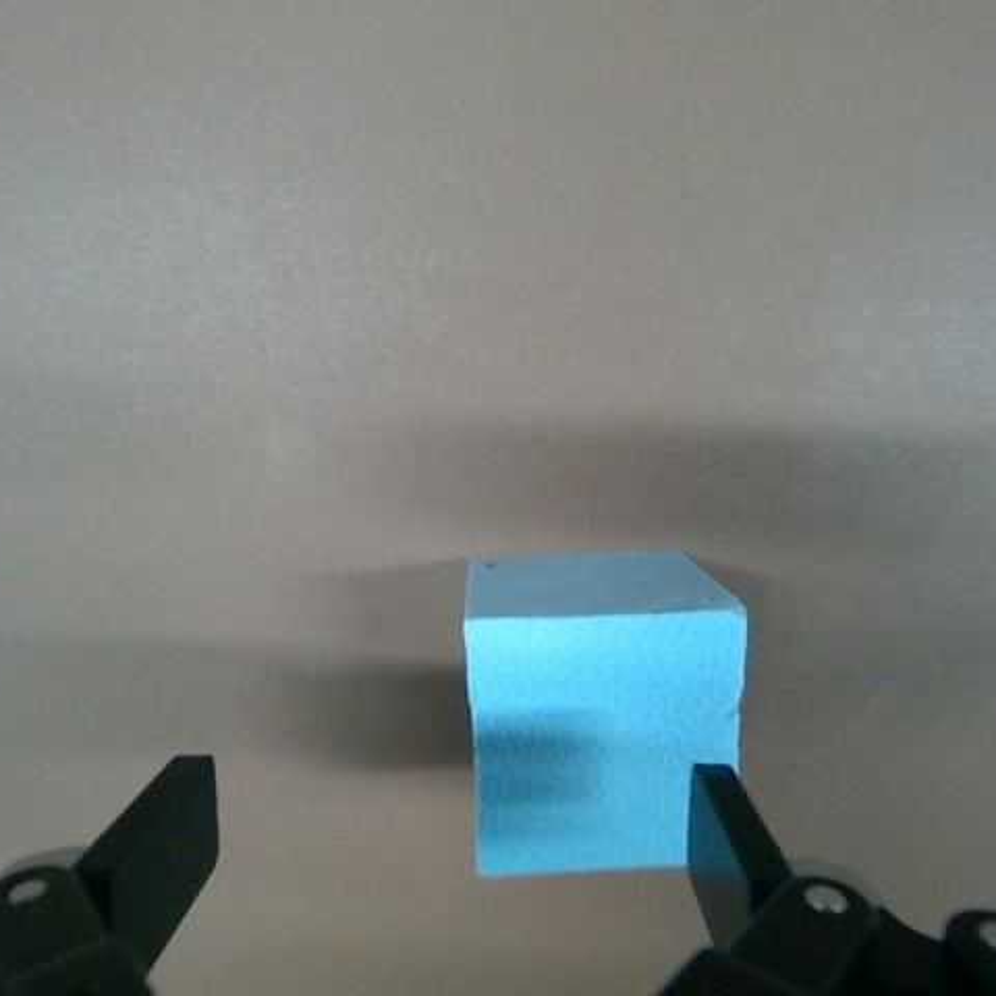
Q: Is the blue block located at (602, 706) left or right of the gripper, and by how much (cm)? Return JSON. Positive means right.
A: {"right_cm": 3.0}
